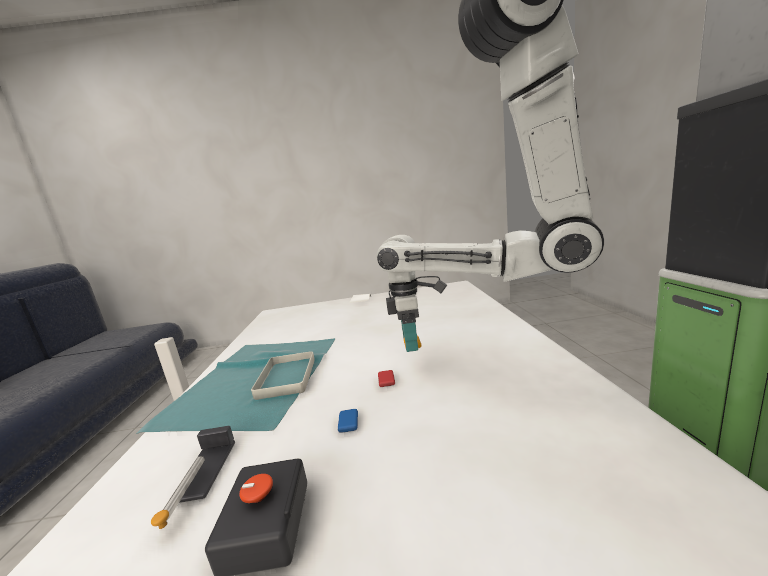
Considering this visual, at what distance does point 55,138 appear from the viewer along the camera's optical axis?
268.1cm

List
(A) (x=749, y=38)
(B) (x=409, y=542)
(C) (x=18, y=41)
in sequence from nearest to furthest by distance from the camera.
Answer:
(B) (x=409, y=542)
(A) (x=749, y=38)
(C) (x=18, y=41)

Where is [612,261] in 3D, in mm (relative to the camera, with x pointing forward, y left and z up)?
(2762, -1983, 230)

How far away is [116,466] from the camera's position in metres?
0.627

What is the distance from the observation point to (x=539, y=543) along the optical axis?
0.391 m

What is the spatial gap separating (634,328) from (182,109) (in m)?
4.024

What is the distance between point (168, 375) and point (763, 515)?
1870 millimetres

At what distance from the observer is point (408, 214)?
9.927 ft

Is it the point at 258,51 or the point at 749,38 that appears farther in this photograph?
the point at 258,51

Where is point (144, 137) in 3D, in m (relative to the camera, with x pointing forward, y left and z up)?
(2.722, 2.049, 1.287)

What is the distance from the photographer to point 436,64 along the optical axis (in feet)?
8.958

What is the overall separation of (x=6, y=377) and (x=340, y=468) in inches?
109.31

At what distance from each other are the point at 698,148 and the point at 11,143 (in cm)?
421.4

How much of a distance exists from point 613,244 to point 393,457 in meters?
2.990

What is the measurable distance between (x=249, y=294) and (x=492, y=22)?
10.143 feet

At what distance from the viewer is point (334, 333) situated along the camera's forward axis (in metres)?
1.151

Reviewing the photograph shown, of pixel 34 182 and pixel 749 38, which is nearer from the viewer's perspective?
pixel 749 38

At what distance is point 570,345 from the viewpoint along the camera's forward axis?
2.269 meters

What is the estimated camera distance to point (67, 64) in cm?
255.9

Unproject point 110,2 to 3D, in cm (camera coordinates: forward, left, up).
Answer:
(236.2, 203.0, 211.9)

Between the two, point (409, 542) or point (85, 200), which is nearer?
point (409, 542)

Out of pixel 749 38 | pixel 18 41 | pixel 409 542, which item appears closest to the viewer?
pixel 409 542

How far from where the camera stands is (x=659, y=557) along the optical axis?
36.0cm
